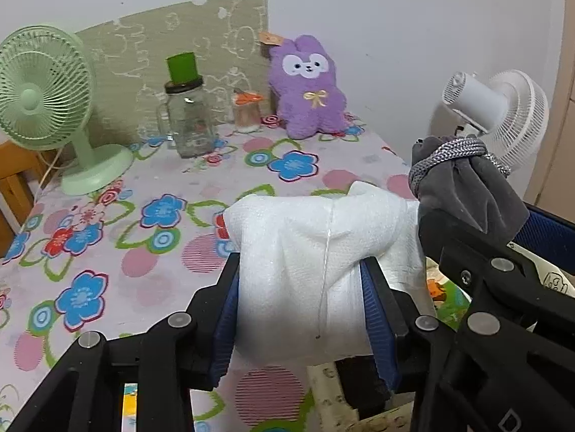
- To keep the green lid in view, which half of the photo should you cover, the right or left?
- Right
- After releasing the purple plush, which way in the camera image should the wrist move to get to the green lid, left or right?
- Left
